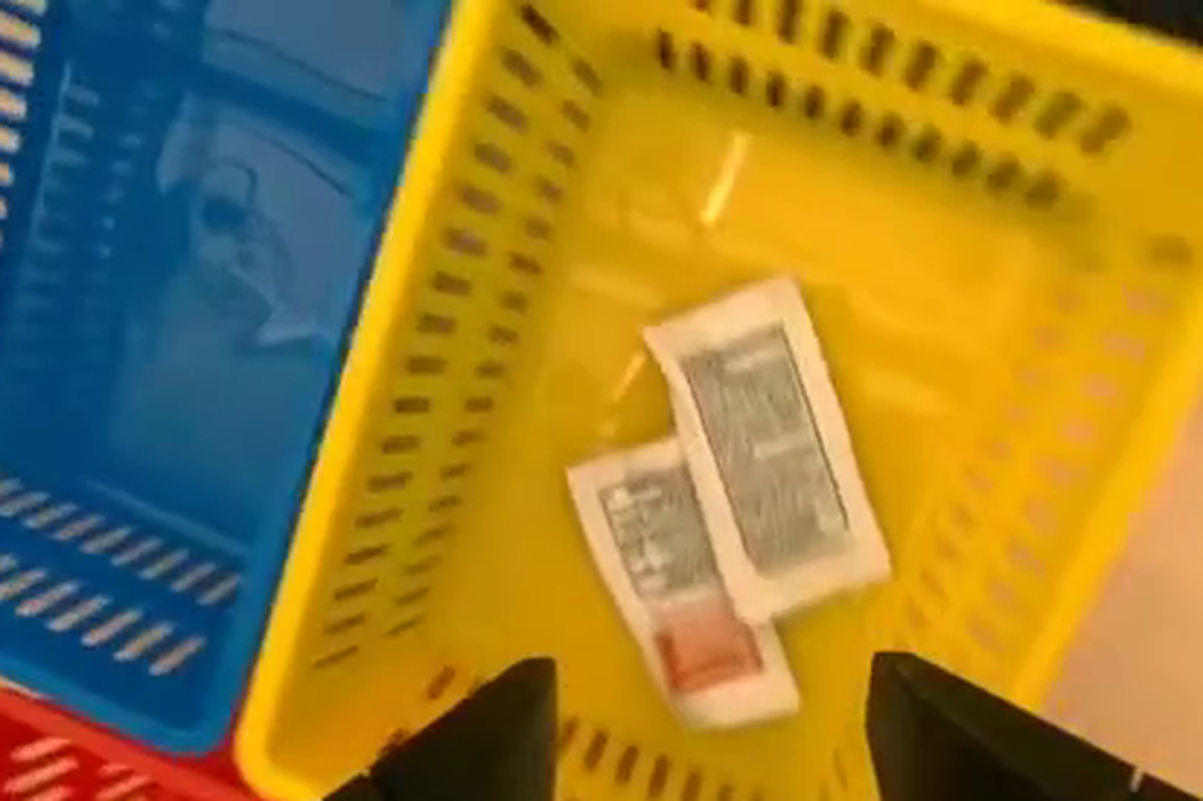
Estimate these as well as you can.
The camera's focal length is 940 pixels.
Query: What is the maximum extent of the thin packet at (799, 549), in millimeters? Roughly is fine.
Result: 61
Query: Depth of the thin packet at (799, 549) from the viewer, in millimeters? Roughly is fine.
Result: 183
Query: Is the thin packet at (799, 549) small enough across to fit a 20 mm opening? True or false?
Result: False.
